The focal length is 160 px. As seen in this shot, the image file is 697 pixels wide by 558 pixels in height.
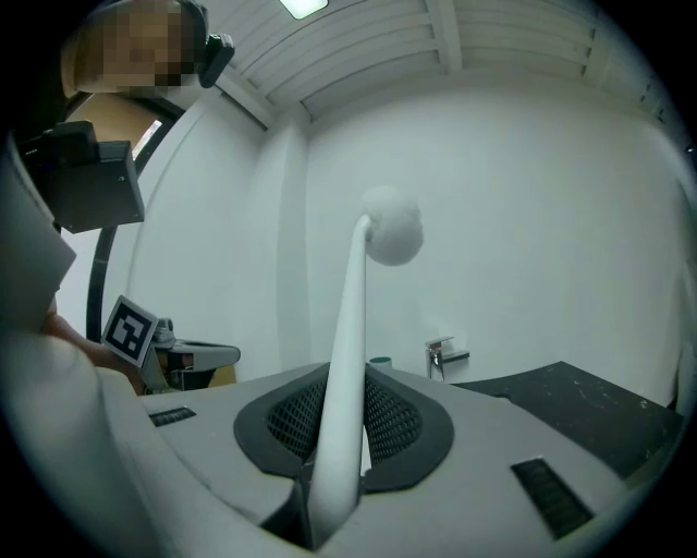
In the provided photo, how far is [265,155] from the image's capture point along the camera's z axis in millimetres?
970

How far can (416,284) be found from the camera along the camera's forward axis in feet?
2.099

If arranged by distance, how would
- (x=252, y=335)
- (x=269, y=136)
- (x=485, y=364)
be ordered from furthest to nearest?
(x=269, y=136) → (x=252, y=335) → (x=485, y=364)

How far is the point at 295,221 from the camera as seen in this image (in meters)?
0.847

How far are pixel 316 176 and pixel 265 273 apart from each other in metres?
0.711

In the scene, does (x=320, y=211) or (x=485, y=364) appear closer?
(x=485, y=364)

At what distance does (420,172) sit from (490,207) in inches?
14.46

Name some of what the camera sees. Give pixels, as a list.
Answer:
- handle (343, 371)

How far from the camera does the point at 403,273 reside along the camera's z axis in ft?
2.192

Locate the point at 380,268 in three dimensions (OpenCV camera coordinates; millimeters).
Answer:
(142, -47, 712)

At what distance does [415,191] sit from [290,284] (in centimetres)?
74.2

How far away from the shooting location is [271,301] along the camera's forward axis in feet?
2.224

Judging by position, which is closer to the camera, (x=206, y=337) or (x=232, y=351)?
(x=232, y=351)

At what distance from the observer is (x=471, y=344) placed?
0.515 meters

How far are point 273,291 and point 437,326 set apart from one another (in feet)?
2.257

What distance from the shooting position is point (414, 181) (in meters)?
0.704

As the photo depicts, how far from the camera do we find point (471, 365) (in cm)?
50.0

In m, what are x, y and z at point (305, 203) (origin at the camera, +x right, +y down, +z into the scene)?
(-0.261, -0.466, 0.941)
